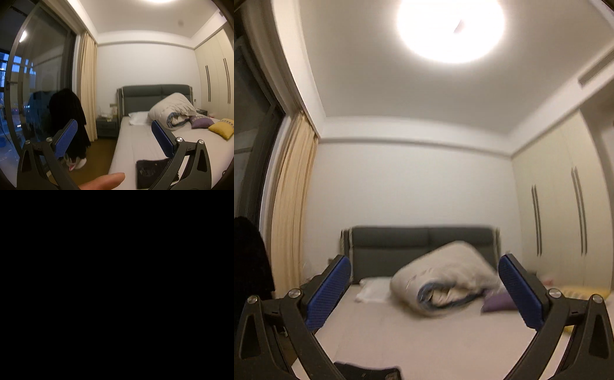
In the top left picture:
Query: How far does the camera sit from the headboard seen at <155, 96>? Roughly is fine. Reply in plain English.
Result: Measured from the camera, the headboard seen at <155, 96> is 188 centimeters away.
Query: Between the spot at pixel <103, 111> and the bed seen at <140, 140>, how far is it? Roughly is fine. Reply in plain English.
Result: Taking depth into account, the bed seen at <140, 140> and the spot at pixel <103, 111> are 131 centimeters apart.
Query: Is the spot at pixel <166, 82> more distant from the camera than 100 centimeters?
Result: Yes.
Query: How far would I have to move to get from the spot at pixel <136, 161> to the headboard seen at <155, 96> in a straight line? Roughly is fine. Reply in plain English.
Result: The spot at pixel <136, 161> and the headboard seen at <155, 96> sit about 157 centimeters from each other.
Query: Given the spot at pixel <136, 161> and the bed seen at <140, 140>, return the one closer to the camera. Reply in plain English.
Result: Of the spot at pixel <136, 161> and the bed seen at <140, 140>, the shallower in depth is the spot at pixel <136, 161>.
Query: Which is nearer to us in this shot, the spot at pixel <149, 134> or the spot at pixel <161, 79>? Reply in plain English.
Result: In the depth comparison of the spot at pixel <149, 134> and the spot at pixel <161, 79>, the closer one is the spot at pixel <149, 134>.
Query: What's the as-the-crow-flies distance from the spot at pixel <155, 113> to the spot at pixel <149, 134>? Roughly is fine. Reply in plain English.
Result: Measured point to point, the spot at pixel <155, 113> and the spot at pixel <149, 134> are 36 centimeters apart.
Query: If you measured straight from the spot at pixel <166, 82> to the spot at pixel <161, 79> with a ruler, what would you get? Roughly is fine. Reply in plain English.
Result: The spot at pixel <166, 82> and the spot at pixel <161, 79> sit about 16 centimeters from each other.
